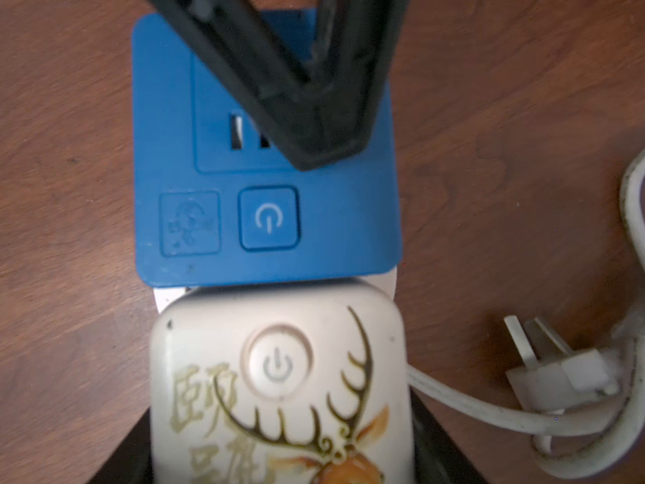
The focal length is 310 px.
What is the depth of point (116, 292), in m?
0.145
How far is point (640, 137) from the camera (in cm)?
15.7
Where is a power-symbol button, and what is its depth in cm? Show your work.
Location: (268, 218)
Endpoints: (239, 220), (297, 216)
Size in pixels = sqrt((297 - 239)^2 + (220 - 216)^2) = 58 px
Actual size ≈ 1.3 cm
Depth = focal length * actual size / size in pixels = 310 * 1.3 / 58 = 6.9 cm
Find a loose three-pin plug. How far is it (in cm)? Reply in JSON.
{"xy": [551, 367], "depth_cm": 13.1}
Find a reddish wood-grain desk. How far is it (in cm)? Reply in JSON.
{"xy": [11, 188], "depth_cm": 14.4}
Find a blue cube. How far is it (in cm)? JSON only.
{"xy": [339, 226], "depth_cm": 6.9}
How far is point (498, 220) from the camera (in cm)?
15.3
